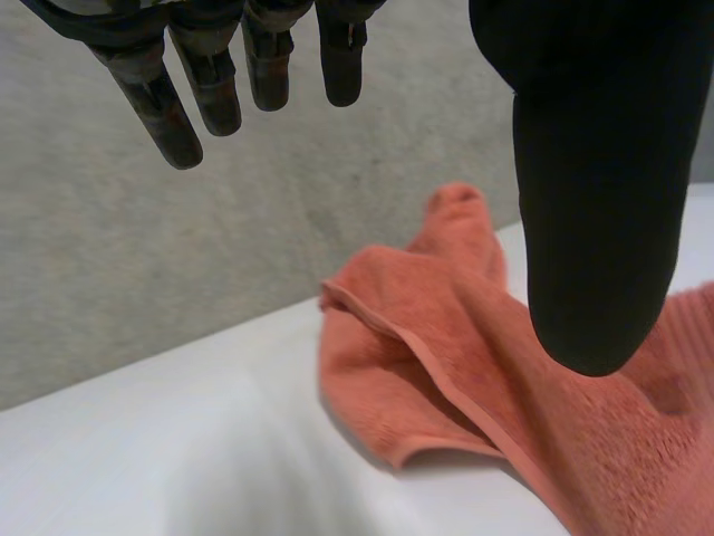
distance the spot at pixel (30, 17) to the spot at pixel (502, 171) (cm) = 69
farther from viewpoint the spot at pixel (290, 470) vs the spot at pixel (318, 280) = spot at pixel (318, 280)
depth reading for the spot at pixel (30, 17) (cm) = 48
